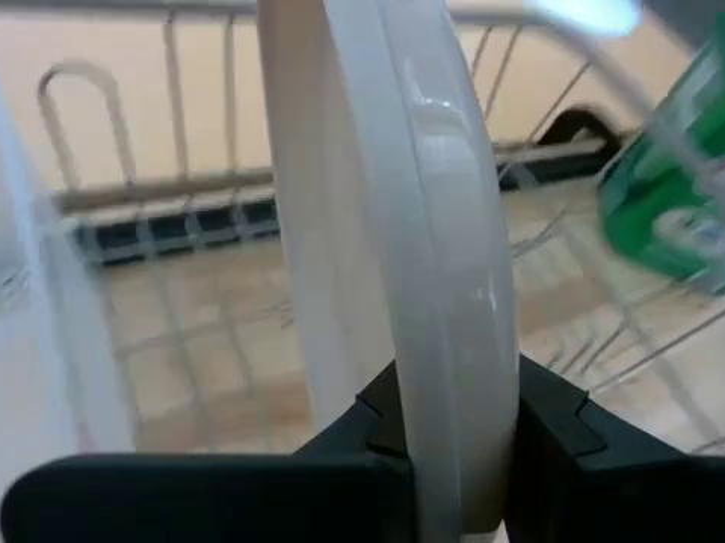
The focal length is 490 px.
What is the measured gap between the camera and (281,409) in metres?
0.275

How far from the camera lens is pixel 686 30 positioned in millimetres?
850

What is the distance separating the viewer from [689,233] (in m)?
0.367

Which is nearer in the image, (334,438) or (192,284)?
(334,438)

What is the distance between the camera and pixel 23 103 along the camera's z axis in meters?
0.364

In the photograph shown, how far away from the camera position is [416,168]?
0.208 ft

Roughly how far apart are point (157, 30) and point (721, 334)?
1.821 ft

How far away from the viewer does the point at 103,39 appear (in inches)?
16.57

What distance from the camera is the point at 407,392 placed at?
0.207ft

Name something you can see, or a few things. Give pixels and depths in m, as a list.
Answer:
- pale grey plate [417,227]: 0.063 m

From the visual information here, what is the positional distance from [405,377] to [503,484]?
0.080 feet

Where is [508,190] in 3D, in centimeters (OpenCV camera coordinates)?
(13.1, -7.3, 43.0)

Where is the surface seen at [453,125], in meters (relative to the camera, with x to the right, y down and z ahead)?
(0.013, -0.020, 0.066)

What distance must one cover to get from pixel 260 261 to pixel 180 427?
11.3 cm

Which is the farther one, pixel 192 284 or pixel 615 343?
pixel 615 343

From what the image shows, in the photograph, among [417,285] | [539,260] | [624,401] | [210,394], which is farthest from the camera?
[539,260]

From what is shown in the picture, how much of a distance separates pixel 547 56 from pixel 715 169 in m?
0.378

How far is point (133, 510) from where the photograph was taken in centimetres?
3.7
